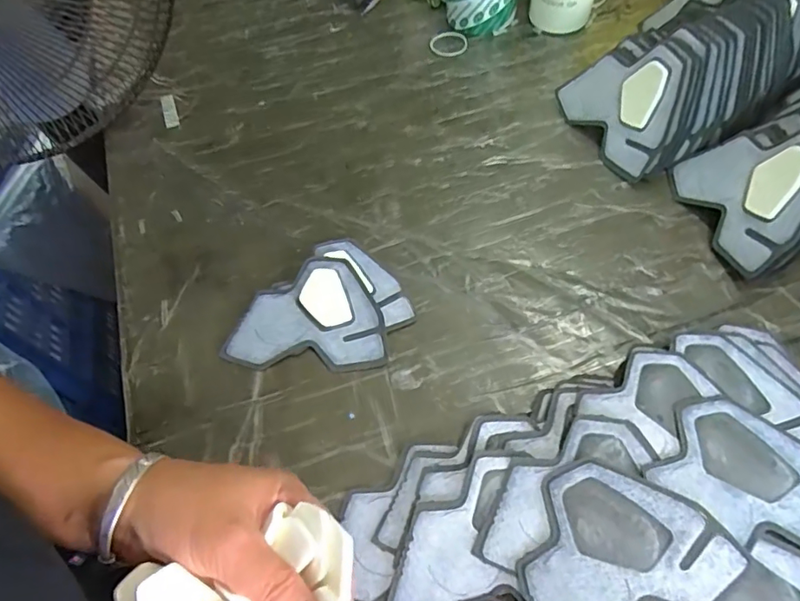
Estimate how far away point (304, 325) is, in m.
0.421
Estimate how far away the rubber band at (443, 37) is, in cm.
60.9
